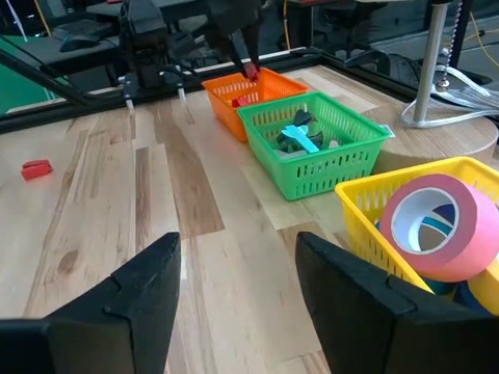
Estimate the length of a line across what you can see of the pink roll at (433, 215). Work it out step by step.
True span: about 6.4 cm
Endpoints: (404, 186), (485, 267)
Span in pixels = sqrt((485 - 404)^2 + (267 - 186)^2) = 115 px
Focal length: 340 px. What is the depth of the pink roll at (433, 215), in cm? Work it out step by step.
Distance from the camera = focal length * true span / span in pixels = 340 * 6.4 / 115 = 18.9 cm
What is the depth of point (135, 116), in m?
0.626
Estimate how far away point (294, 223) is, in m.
0.317
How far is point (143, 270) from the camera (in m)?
0.077
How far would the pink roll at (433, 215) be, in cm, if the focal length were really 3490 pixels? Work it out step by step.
Distance from the camera = focal length * true span / span in pixels = 3490 * 6.4 / 115 = 194.2 cm
